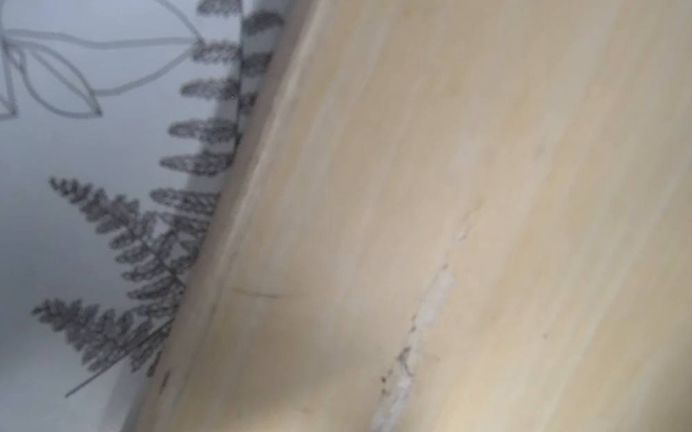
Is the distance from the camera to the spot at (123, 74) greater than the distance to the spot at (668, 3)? No.
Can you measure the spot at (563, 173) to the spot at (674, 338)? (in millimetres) 74
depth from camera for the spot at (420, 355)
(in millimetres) 98
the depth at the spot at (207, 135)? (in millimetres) 69
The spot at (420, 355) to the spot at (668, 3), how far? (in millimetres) 73
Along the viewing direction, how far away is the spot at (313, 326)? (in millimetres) 83
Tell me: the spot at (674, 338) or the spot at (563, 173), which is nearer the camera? spot at (563, 173)
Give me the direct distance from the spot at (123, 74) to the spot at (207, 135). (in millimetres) 14
